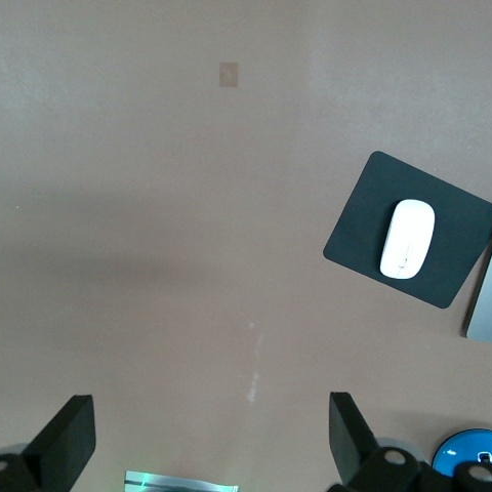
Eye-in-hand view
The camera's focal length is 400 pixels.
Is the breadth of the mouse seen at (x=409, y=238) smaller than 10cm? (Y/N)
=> Y
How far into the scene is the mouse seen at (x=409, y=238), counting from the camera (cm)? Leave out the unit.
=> 53.2
